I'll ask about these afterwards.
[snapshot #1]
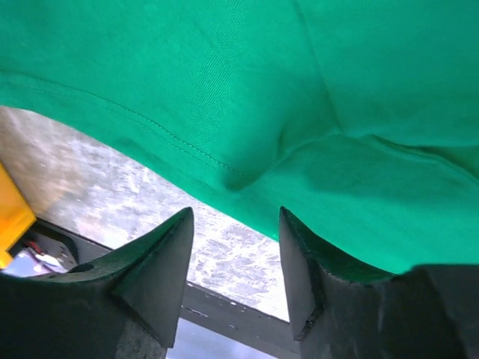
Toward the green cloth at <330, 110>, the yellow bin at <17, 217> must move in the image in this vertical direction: up.
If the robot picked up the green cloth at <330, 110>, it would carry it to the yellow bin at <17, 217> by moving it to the left in the frame.
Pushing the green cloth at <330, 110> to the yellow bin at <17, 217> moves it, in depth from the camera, farther
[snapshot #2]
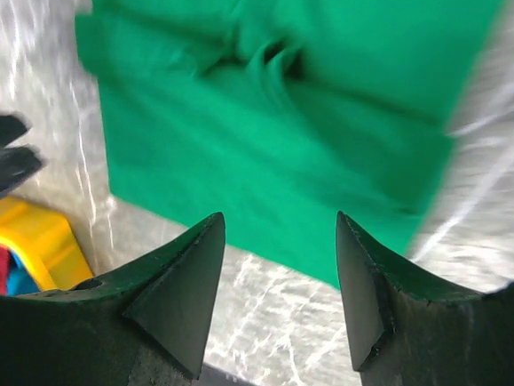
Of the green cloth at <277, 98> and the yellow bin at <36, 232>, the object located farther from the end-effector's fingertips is the yellow bin.
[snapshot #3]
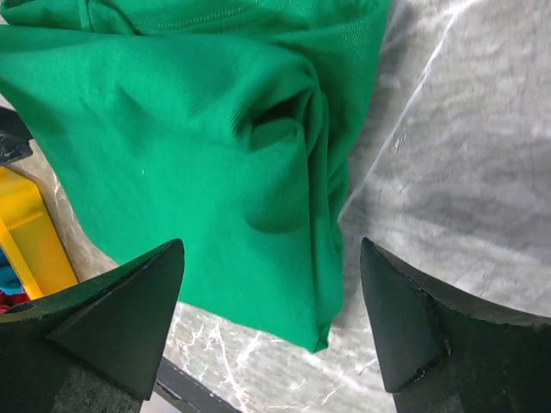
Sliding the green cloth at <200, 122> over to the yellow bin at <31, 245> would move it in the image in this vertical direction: down.
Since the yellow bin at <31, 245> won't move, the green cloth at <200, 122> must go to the left in the image to meet it.
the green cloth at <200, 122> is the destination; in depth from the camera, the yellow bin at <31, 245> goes closer
